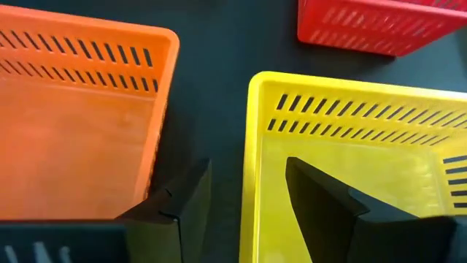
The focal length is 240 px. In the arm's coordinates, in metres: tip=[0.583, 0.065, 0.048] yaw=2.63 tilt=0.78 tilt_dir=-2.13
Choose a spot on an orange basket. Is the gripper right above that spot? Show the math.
Orange basket: at (86, 66)
Going straight down, the gripper lands at: (247, 189)
Error right in the picture ~ -0.099 m
Error up in the picture ~ 0.064 m
Picture right, in the arm's axes = (cos(yaw), sin(yaw)) = (cos(2.63), sin(2.63)) = (-0.872, 0.490)
Picture up, in the arm's axes = (-sin(yaw), cos(yaw)) = (-0.490, -0.872)
Move = error right * picture right + error up * picture up = -0.099 * (-0.872, 0.490) + 0.064 * (-0.490, -0.872) = (0.055, -0.104) m
Goal = tip + move = (0.583, 0.065) + (0.055, -0.104) = (0.638, -0.039) m
Length of the move = sqrt(0.055**2 + (-0.104)**2) = 0.118 m
Lined up (within 0.02 m)? 0.118 >= 0.02, so no
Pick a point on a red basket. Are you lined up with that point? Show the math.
Red basket: at (383, 26)
Going straight down, the gripper lands at: (247, 189)
Error right in the picture ~ 0.086 m
Error up in the picture ~ 0.099 m
Picture right, in the arm's axes = (cos(yaw), sin(yaw)) = (cos(2.63), sin(2.63)) = (-0.872, 0.490)
Picture up, in the arm's axes = (-sin(yaw), cos(yaw)) = (-0.490, -0.872)
Move = error right * picture right + error up * picture up = 0.086 * (-0.872, 0.490) + 0.099 * (-0.490, -0.872) = (-0.124, -0.044) m
Goal = tip + move = (0.583, 0.065) + (-0.124, -0.044) = (0.459, 0.021) m
Length of the move = sqrt((-0.124)**2 + (-0.044)**2) = 0.132 m
Lined up (within 0.02 m)? 0.132 >= 0.02, so no
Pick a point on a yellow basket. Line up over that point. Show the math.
Yellow basket: at (378, 134)
Going straight down, the gripper lands at: (247, 189)
Error right in the picture ~ 0.080 m
Error up in the picture ~ 0.033 m
Picture right, in the arm's axes = (cos(yaw), sin(yaw)) = (cos(2.63), sin(2.63)) = (-0.872, 0.490)
Picture up, in the arm's axes = (-sin(yaw), cos(yaw)) = (-0.490, -0.872)
Move = error right * picture right + error up * picture up = 0.080 * (-0.872, 0.490) + 0.033 * (-0.490, -0.872) = (-0.086, 0.010) m
Goal = tip + move = (0.583, 0.065) + (-0.086, 0.010) = (0.497, 0.075) m
Length of the move = sqrt((-0.086)**2 + 0.010**2) = 0.087 m
Lined up already (within 0.02 m)? 0.087 >= 0.02, so no
